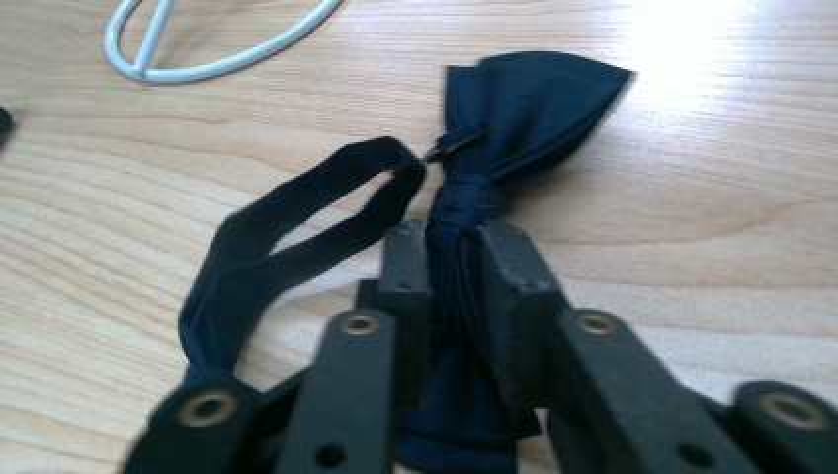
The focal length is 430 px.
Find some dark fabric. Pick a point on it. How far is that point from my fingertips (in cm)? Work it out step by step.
Where the fingertips would meet: pixel (452, 261), depth: about 11.2 cm
Dark fabric: pixel (246, 275), depth: about 10.5 cm
Ahead = object depth - fingertip depth = 10.5 - 11.2 = -0.7 cm
Right of the fingertips: about -5.1 cm
Down from the fingertips: about 0.3 cm
Straight-line distance = sqrt(ahead^2 + right^2 + down^2) = sqrt((-0.7)^2 + (-5.1)^2 + 0.3^2) = 5.2 cm
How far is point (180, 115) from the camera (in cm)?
18.0
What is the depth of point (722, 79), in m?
0.135
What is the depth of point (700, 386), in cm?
9.3
